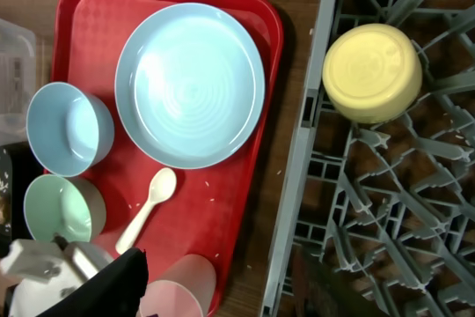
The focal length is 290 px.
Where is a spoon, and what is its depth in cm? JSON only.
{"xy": [163, 183], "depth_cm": 36.6}
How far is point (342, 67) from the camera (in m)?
0.202
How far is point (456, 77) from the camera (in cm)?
21.5
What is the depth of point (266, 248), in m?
0.348
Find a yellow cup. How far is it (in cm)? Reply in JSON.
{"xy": [372, 70], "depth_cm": 19.1}
